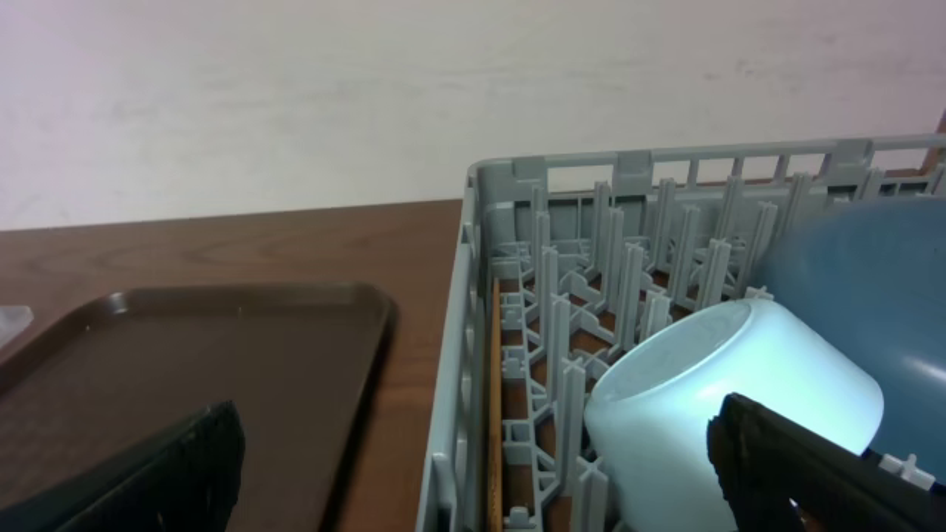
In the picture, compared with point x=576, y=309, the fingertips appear lower.
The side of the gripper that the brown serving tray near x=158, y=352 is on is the left.
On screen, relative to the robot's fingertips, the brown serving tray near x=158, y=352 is higher.
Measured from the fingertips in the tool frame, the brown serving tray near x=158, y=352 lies 256 mm to the left, 157 mm down and 252 mm forward.
